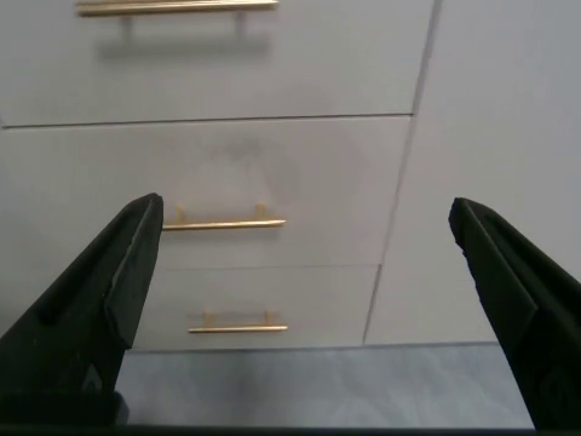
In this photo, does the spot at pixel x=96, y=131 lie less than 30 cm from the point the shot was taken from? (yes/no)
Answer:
No.
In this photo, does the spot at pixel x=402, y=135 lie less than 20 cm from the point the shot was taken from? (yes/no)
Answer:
No.
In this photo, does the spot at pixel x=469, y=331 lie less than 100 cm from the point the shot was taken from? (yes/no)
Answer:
Yes.
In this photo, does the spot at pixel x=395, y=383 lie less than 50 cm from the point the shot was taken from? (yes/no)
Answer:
No.
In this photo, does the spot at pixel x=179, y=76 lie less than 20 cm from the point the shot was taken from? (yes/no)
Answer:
No.
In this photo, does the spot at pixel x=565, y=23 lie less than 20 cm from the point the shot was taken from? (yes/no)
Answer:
No.
